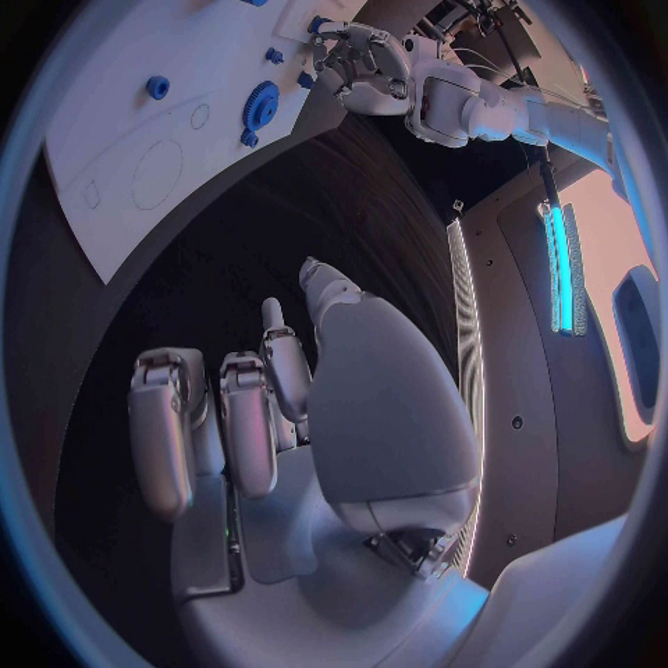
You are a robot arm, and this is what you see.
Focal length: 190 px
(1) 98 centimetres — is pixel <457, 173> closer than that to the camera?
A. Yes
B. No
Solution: B
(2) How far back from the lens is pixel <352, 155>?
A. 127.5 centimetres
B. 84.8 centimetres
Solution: A
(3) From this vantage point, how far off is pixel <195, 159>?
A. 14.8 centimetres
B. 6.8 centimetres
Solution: A
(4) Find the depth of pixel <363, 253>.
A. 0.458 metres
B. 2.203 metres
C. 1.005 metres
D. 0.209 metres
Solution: C
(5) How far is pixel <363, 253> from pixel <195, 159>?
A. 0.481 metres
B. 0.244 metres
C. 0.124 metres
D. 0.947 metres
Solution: D
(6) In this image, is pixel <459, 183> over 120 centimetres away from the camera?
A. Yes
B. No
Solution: A
